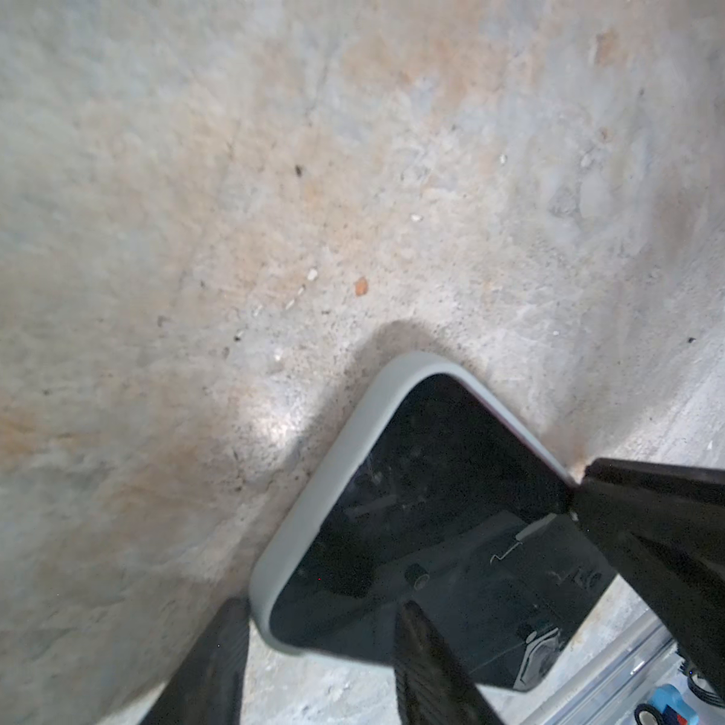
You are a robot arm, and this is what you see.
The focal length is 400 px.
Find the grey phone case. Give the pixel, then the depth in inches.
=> (310, 514), 3.5 inches
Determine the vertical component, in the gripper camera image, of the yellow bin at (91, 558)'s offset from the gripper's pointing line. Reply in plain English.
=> I don't see any yellow bin in this image.
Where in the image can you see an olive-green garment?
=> I can't see the olive-green garment here.
